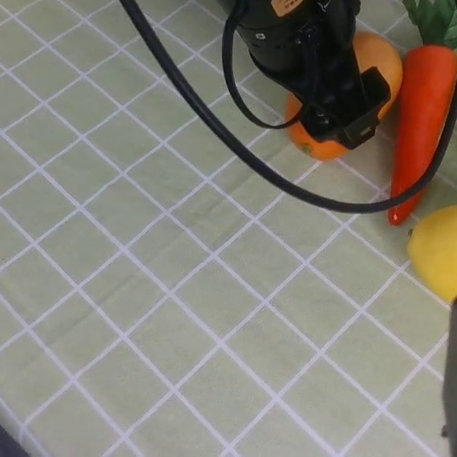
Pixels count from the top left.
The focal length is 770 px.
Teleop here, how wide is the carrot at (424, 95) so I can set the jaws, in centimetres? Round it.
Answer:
3 centimetres.
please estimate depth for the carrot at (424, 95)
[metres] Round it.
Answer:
0.55 metres.
